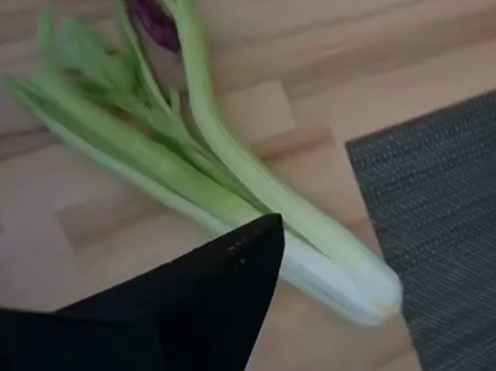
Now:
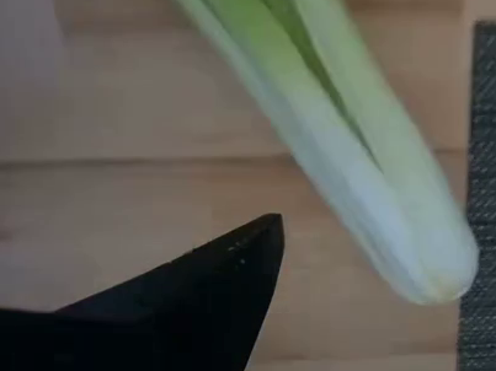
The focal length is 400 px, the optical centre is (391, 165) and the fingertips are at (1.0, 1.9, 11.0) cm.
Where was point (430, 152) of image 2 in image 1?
[345, 228]
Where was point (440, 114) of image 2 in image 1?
[341, 203]
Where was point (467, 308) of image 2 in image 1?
[408, 315]
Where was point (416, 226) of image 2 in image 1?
[355, 278]
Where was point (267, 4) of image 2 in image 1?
[219, 183]
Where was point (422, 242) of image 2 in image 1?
[362, 286]
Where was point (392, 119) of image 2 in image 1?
[316, 221]
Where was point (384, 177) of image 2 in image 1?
[324, 255]
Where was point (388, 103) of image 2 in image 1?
[308, 210]
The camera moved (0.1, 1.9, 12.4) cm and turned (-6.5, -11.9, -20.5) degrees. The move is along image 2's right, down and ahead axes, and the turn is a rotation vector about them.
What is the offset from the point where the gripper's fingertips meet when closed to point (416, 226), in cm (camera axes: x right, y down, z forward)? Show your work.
Same point in image 1: (355, 278)
Lens distortion: small
Without the rotation = (355, 278) rotated by (6.5, 11.9, 20.5) degrees = (408, 226)
Disparity in x = 408 - 416 = -8 px, too small to triangulate
Depth by eye: about 19.4 cm
Right of the camera = (x - centre x) * depth / focal length = (416 - 391) * 19.4 / 400 = 1.2 cm
Down from the camera = (y - centre y) * depth / focal length = (226 - 165) * 19.4 / 400 = 3.0 cm
From the fingertips = (right, down, depth) - fingertips = (1.2, 3.0, 19.4) - (1.0, 1.9, 11.0) = (0.2, 1.1, 8.4) cm
Would the fingertips close on that exact spot? no
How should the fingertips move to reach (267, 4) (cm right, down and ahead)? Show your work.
Same point in image 1: (219, 183)
Lens distortion: small
Without the rotation = (219, 183) rotated by (6.5, 11.9, 20.5) degrees = (320, 95)
Disparity in y = 95 - 4 = 91 px
Pixels from centre = 95 - 165 = -70 px
Depth = (focal length * move down - pixels from centre * move ahead) / disparity = (400 * 1.9 - (-70) * 12.4) / 91 = (760 - (-868)) / 91 = 1628 / 91 = 17.9 cm
Right of the camera = (x - centre x) * depth / focal length = (267 - 391) * 17.9 / 400 = -5.5 cm
Down from the camera = (y - centre y) * depth / focal length = (4 - 165) * 17.9 / 400 = -7.2 cm
From the fingertips = (right, down, depth) - fingertips = (-5.5, -7.2, 17.9) - (1.0, 1.9, 11.0) = (-6.5, -9.1, 6.9) cm
Would the fingertips close on that exact spot? no
